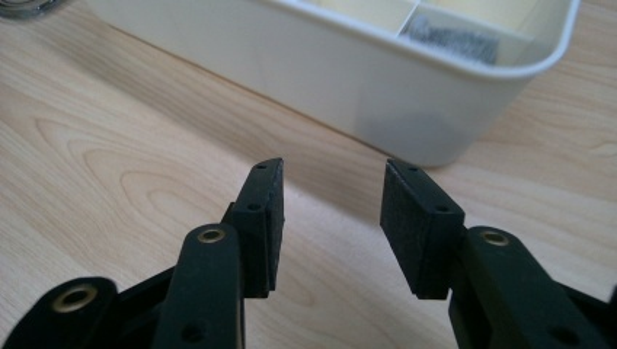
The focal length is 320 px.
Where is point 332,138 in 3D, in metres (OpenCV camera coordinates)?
(0.014, -0.020, 0.181)

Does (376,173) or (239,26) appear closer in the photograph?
(239,26)

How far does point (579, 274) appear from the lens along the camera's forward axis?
14.5cm

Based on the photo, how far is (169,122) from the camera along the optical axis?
191mm

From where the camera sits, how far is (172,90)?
202mm

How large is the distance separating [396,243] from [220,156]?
0.119 meters

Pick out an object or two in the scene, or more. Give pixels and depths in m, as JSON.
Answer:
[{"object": "box wall", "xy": [328, 74], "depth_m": 0.142}]

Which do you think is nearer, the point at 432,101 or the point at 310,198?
the point at 432,101

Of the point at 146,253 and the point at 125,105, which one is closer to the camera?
the point at 146,253

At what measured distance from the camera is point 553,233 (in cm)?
15.4

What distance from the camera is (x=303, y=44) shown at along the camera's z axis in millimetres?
134

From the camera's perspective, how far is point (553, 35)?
12.1 cm

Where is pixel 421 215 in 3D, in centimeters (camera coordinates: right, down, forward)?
(2.7, 1.0, 7.5)

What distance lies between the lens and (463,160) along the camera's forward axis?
17.3 centimetres

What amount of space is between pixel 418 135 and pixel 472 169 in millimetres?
48

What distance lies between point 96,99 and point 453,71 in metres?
0.207

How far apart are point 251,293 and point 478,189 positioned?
0.136 metres

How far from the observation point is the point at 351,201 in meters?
0.164
